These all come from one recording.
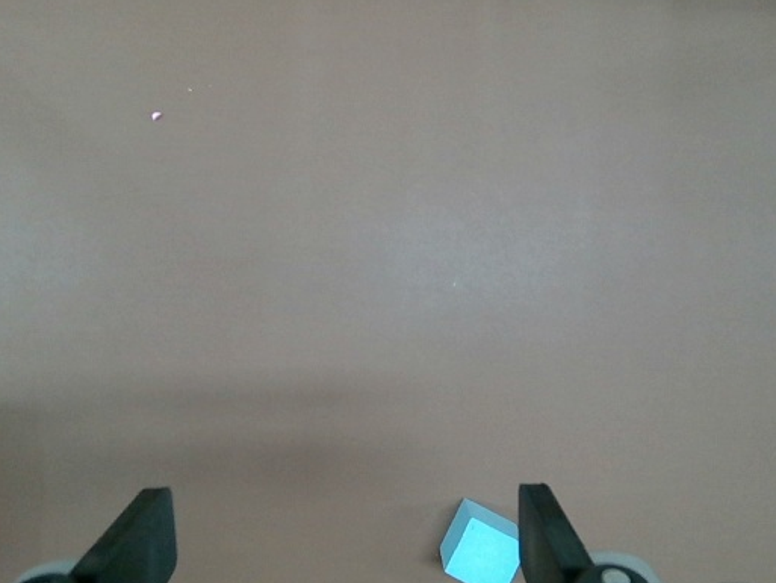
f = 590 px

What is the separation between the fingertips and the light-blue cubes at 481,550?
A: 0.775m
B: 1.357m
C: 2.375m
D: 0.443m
D
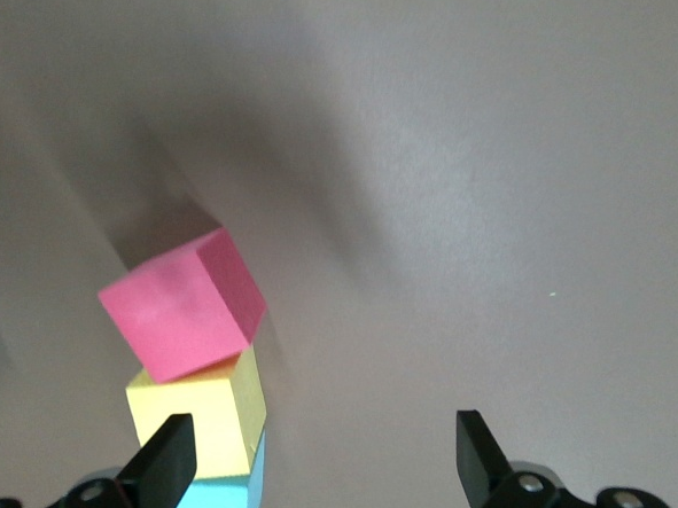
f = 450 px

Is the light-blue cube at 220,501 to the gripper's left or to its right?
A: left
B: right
A
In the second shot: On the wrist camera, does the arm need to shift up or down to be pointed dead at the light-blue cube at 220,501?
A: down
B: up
A
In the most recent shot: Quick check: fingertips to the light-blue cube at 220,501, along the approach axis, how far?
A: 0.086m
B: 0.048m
A
